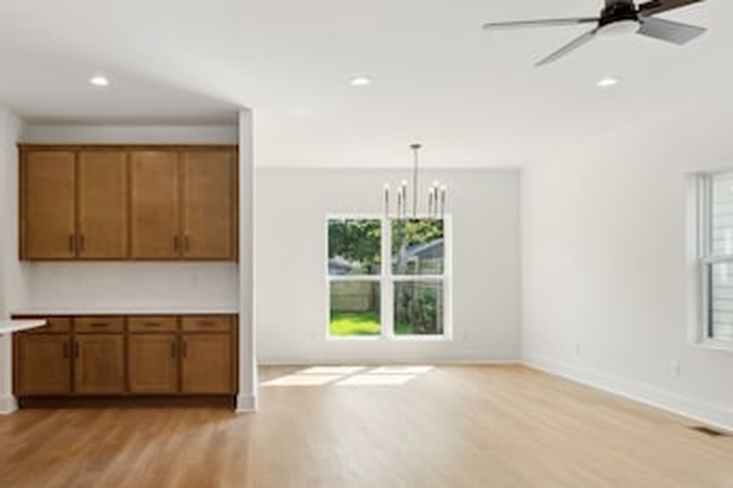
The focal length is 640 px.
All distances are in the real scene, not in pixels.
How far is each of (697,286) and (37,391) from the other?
5697 mm

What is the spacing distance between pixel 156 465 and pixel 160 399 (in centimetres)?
198

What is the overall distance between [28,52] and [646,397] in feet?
19.2

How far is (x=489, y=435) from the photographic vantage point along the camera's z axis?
474cm

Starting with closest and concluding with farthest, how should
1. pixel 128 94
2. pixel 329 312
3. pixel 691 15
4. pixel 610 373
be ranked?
pixel 691 15 < pixel 128 94 < pixel 610 373 < pixel 329 312

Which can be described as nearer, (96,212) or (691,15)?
(691,15)

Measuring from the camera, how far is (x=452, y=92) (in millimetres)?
5292

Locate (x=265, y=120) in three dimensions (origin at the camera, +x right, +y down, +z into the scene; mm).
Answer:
(-981, -1147, 5980)

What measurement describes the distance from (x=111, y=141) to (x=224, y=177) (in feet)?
3.94

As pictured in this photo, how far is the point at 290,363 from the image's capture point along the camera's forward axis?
835 centimetres

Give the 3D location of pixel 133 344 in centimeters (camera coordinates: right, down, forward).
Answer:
(-210, 90, 541)

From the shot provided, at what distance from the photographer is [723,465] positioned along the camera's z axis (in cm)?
414

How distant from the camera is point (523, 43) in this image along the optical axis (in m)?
4.25

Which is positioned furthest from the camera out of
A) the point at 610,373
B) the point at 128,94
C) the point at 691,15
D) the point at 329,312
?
the point at 329,312

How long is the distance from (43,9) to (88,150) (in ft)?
7.99

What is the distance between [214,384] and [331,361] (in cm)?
310

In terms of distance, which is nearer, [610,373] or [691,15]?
[691,15]

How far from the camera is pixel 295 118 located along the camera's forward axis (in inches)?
233

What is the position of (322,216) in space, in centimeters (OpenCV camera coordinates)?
(-64, -36, 862)

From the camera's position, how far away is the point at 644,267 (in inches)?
249

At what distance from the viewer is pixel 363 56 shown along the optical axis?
433cm

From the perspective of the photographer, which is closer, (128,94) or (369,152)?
(128,94)

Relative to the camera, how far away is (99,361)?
5.32m
